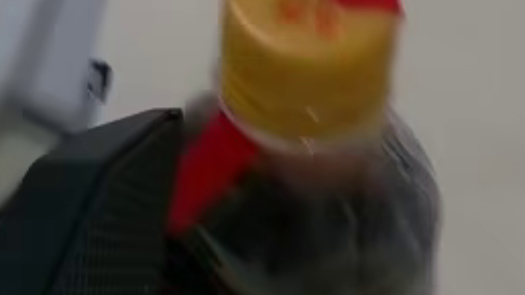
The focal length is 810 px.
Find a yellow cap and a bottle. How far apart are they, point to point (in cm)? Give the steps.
Yellow cap: at (304, 72), depth ≈ 11.5 cm
Bottle: at (304, 204), depth ≈ 13.5 cm
Difference in the image plane ≈ 2.2 cm
Depth difference = 13.5 - 11.5 = 2.0 cm
Total distance = sqrt(difference in the image plane^2 + depth difference^2) = sqrt(2.2^2 + 2.0^2) = 3.0 cm
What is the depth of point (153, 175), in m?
0.09
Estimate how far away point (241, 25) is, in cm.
11.7
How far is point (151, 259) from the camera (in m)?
0.09
